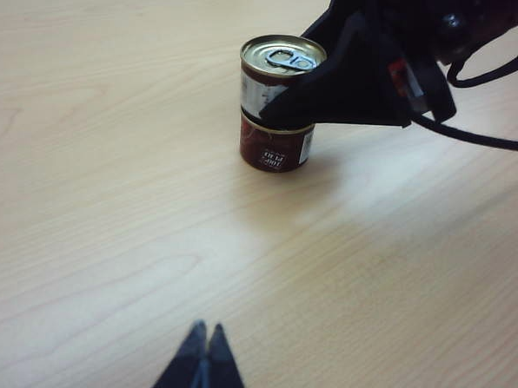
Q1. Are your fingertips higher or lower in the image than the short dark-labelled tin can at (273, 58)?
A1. Lower.

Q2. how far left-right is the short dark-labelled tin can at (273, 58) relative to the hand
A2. 2.4 centimeters to the right.

